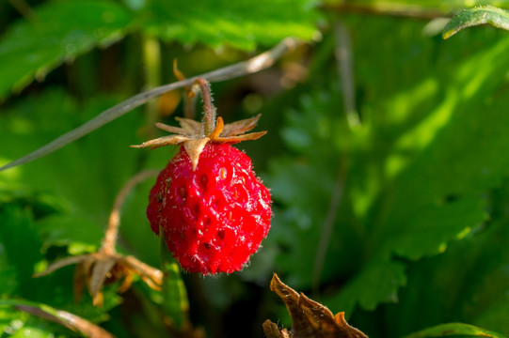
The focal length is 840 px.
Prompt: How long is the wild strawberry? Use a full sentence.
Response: Based on the photo, the length of the wild strawberry is estimated at 1.9cm.

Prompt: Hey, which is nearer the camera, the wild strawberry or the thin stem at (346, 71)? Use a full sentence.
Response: In the depth comparison of the wild strawberry and the thin stem at (346, 71), the closer one is the wild strawberry.

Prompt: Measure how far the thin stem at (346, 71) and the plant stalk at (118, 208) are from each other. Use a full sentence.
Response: Taking depth into account, the thin stem at (346, 71) and the plant stalk at (118, 208) are 4.3cm apart.

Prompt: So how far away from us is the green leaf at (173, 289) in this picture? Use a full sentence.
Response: The green leaf at (173, 289) lies at roughly 9.4cm from the camera.

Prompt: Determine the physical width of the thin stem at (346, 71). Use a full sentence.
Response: The width of the thin stem at (346, 71) is 0.2cm.

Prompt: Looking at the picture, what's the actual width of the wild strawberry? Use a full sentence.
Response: For the wild strawberry, the width is 1.2cm.

